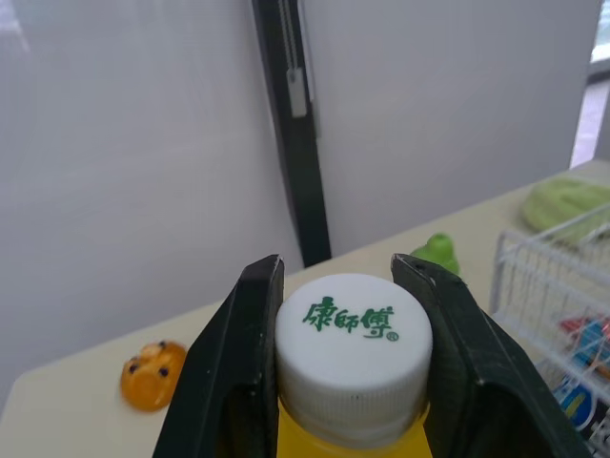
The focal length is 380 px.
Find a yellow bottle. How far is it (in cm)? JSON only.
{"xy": [355, 334], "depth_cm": 7.1}
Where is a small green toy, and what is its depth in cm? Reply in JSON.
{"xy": [437, 252], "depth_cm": 50.8}
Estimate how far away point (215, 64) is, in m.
0.61
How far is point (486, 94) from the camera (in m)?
0.81
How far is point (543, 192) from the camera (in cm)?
61.1
